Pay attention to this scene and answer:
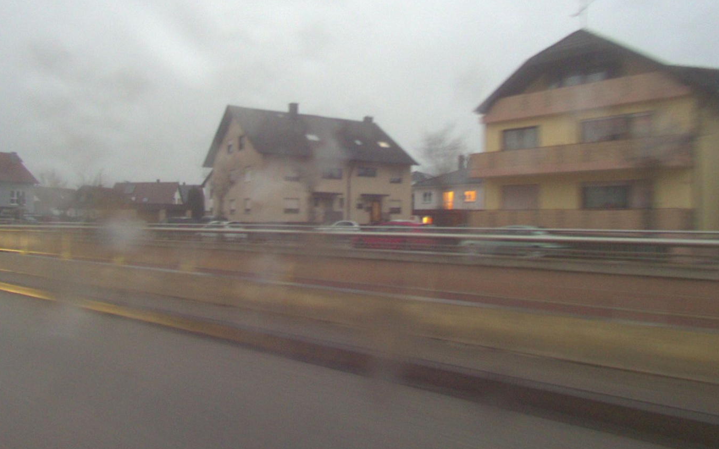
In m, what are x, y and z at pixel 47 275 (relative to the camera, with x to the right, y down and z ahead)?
(-6.34, 1.01, 10.15)

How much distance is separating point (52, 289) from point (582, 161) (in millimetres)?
21231

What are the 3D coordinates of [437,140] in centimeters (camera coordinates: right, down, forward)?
(255, -273, 1793)

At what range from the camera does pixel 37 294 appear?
347 inches

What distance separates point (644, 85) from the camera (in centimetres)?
2301

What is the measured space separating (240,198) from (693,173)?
1297 inches

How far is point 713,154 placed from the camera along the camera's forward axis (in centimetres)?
2451

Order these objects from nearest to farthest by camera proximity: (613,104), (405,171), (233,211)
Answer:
(613,104) → (233,211) → (405,171)

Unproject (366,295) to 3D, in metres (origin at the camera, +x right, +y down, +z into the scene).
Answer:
(0.16, 2.06, 15.92)

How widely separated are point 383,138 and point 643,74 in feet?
104

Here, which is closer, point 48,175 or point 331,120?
point 48,175

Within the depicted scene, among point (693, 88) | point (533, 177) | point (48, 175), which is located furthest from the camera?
point (48, 175)

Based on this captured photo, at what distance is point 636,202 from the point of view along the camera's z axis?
77.9 feet

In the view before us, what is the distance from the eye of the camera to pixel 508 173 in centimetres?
2587

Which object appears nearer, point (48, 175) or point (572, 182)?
point (572, 182)

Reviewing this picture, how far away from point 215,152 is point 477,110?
29.9 metres

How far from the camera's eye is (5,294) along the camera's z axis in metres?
9.40

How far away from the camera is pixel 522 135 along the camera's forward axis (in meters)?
27.1

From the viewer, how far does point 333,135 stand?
1938 inches

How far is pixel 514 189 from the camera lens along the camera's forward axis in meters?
27.3

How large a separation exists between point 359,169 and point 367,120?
31.0 ft

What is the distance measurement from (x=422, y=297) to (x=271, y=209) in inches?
1133
